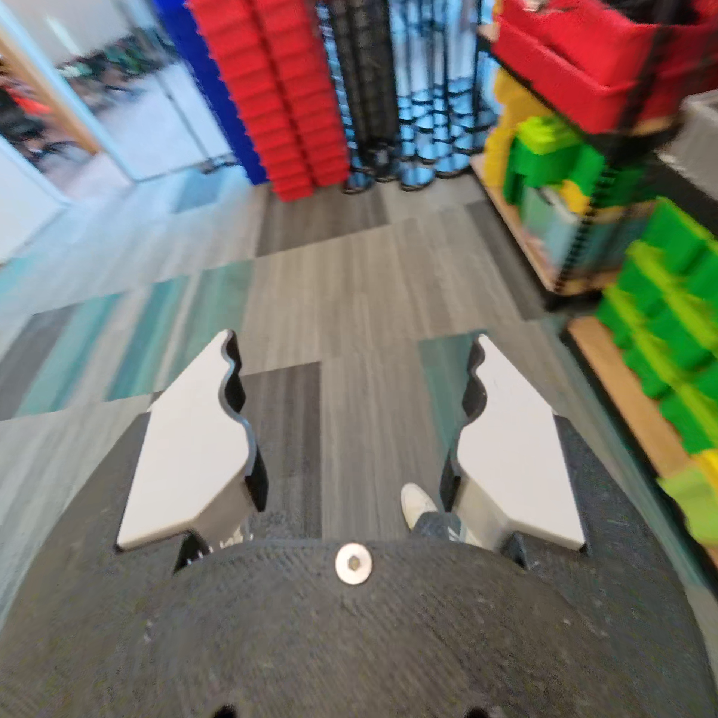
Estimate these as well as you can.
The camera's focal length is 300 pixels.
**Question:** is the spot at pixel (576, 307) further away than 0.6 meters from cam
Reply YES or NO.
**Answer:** YES

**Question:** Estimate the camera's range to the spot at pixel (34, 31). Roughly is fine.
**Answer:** 2.3 meters

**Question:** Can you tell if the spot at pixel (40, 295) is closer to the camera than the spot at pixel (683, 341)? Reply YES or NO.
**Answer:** NO

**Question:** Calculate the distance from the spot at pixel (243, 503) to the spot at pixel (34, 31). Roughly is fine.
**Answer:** 4.2 meters

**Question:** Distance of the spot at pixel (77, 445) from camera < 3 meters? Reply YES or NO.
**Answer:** YES

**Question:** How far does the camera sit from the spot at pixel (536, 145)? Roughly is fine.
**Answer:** 1.0 meters

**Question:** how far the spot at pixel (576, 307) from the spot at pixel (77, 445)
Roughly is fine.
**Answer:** 2.4 meters

